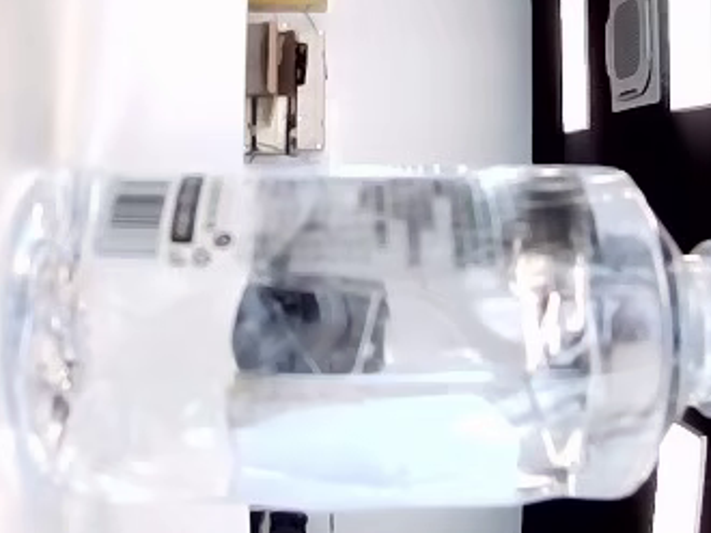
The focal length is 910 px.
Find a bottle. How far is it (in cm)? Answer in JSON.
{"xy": [272, 335], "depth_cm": 13.8}
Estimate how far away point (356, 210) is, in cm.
15.0
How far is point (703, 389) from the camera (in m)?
0.157
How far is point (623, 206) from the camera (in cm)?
15.8
